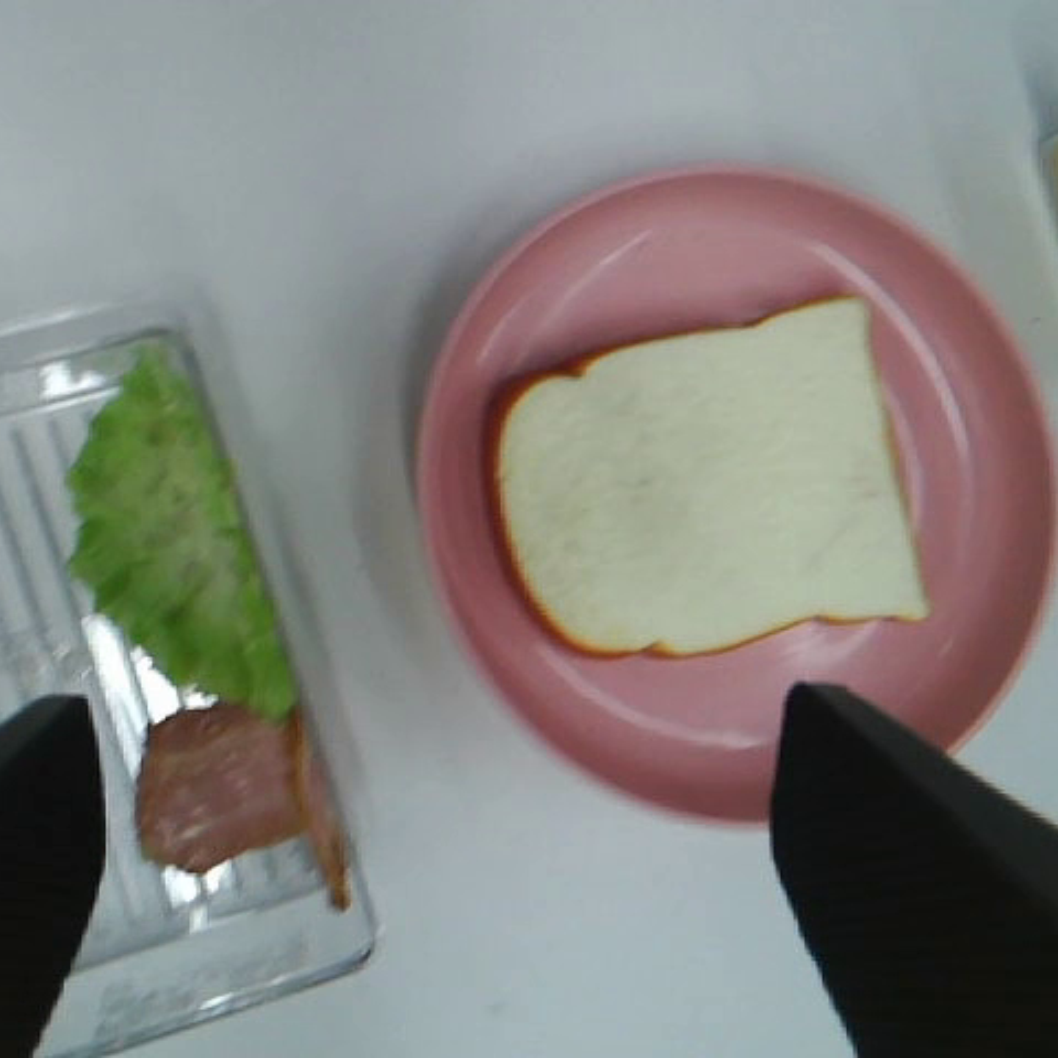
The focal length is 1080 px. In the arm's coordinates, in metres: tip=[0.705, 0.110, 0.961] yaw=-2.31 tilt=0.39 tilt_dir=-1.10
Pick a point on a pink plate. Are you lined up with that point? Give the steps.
Pink plate: at (693, 247)
Where the gripper would land: (316, 578)
Offset right in the image ≈ 0.123 m
Offset up in the image ≈ 0.110 m
Image right, in the arm's axes = (cos(yaw), sin(yaw)) = (cos(-2.31), sin(-2.31)) = (-0.674, -0.739)
Image up, in the arm's axes = (-sin(yaw), cos(yaw)) = (0.739, -0.674)
Move = offset right × image right + offset up × image up = 0.123 × (-0.674, -0.739) + 0.110 × (0.739, -0.674) = (-0.002, -0.165) m
Goal = tip + move = (0.705, 0.110) + (-0.002, -0.165) = (0.703, -0.055) m
Distance to move = √((-0.002)² + (-0.165)²) = 0.165 m
Lined up (within 0.02 m)? 0.165 ≥ 0.02, so no
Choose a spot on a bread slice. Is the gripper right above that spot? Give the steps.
Bread slice: at (697, 490)
Where the gripper would land: (316, 578)
Offset right in the image ≈ 0.117 m
Offset up in the image ≈ 0.030 m
Image right, in the arm's axes = (cos(yaw), sin(yaw)) = (cos(-2.31), sin(-2.31)) = (-0.674, -0.739)
Image up, in the arm's axes = (-sin(yaw), cos(yaw)) = (0.739, -0.674)
Move = offset right × image right + offset up × image up = 0.117 × (-0.674, -0.739) + 0.030 × (0.739, -0.674) = (-0.057, -0.107) m
Goal = tip + move = (0.705, 0.110) + (-0.057, -0.107) = (0.648, 0.003) m
Distance to move = √((-0.057)² + (-0.107)²) = 0.121 m
Lined up (within 0.02 m)? 0.121 ≥ 0.02, so no
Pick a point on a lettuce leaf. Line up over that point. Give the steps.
Lettuce leaf: at (164, 556)
Where the gripper would land: (316, 578)
Offset right in the image ≈ -0.046 m
Offset up in the image ≈ 0.008 m
Image right, in the arm's axes = (cos(yaw), sin(yaw)) = (cos(-2.31), sin(-2.31)) = (-0.674, -0.739)
Image up, in the arm's axes = (-sin(yaw), cos(yaw)) = (0.739, -0.674)
Move = offset right × image right + offset up × image up = -0.046 × (-0.674, -0.739) + 0.008 × (0.739, -0.674) = (0.037, 0.029) m
Goal = tip + move = (0.705, 0.110) + (0.037, 0.029) = (0.742, 0.139) m
Distance to move = √(0.037² + 0.029²) = 0.047 m
Lined up already (within 0.02 m)? 0.047 ≥ 0.02, so no
